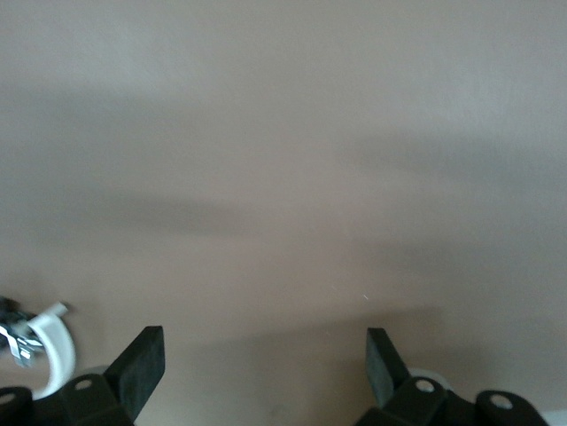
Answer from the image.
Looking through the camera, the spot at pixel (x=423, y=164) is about 12.4 inches away.
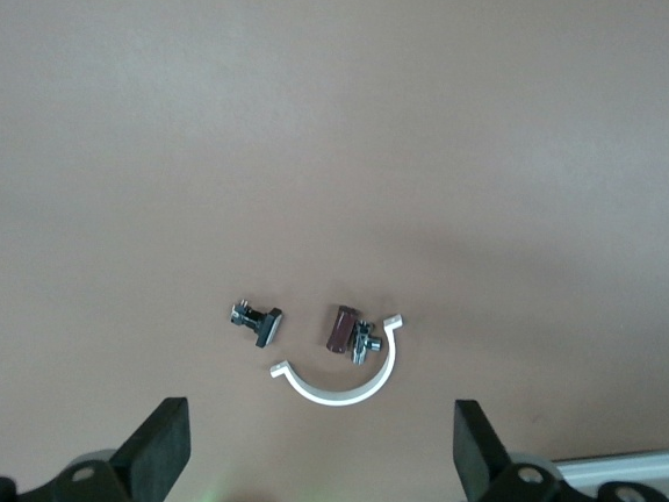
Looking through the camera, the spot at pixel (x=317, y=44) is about 21.9 inches away.
